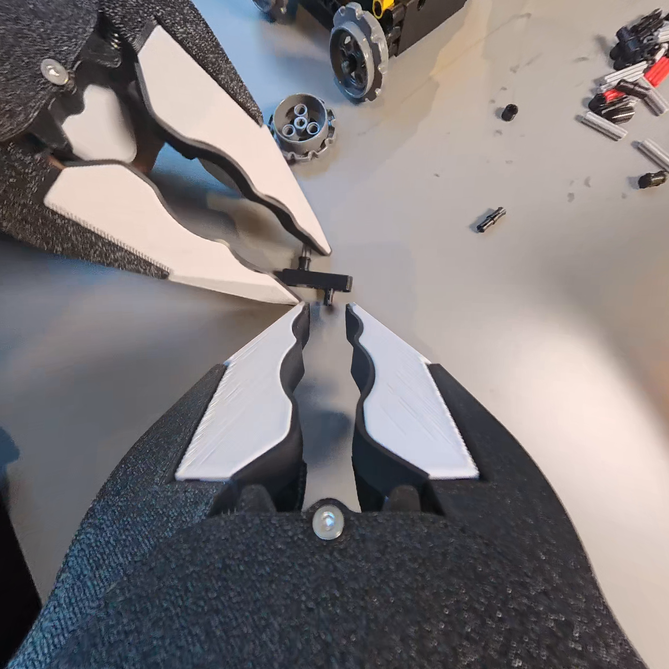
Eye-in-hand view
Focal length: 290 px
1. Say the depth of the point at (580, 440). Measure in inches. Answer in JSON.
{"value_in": 5.8}
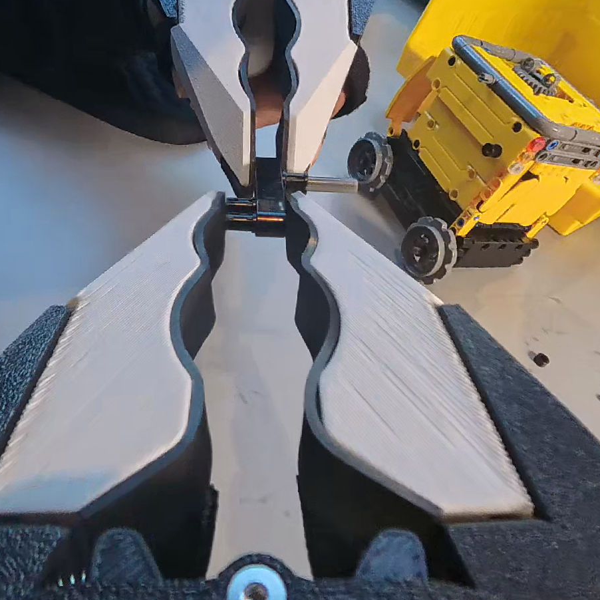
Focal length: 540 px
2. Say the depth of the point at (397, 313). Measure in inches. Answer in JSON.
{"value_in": 3.7}
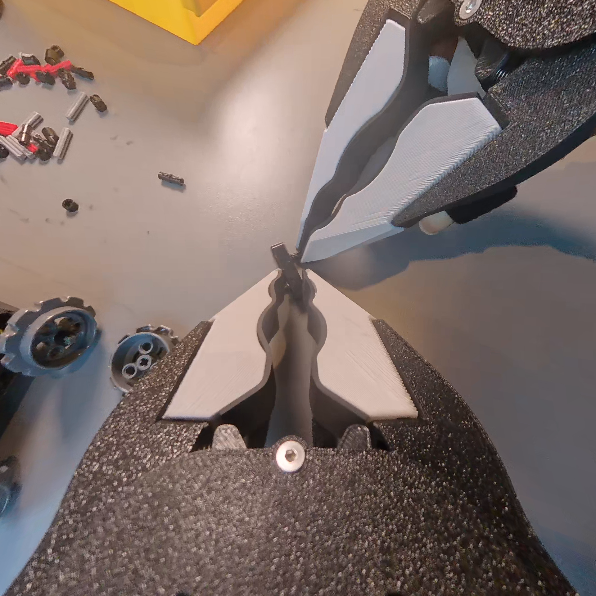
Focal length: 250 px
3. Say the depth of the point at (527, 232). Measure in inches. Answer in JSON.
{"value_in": 6.6}
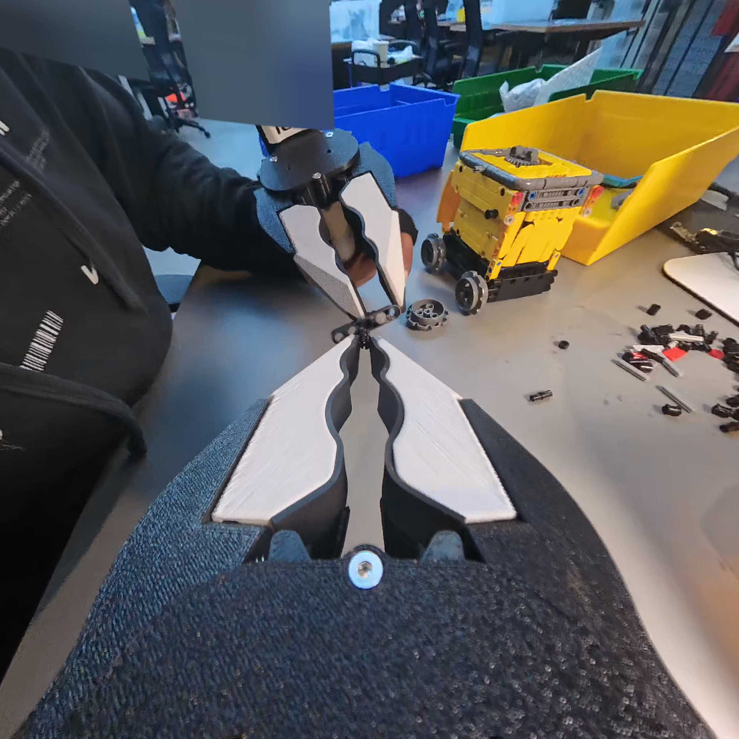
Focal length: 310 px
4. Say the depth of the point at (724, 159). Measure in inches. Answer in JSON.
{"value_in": 14.4}
